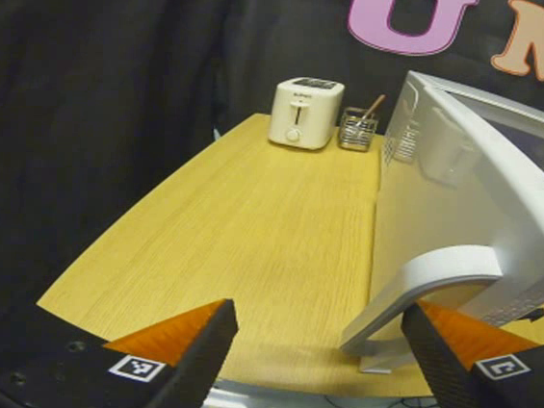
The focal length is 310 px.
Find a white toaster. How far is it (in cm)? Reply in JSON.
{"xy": [307, 97], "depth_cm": 55.2}
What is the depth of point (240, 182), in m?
0.489
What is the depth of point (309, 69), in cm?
72.9
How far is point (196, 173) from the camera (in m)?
0.488
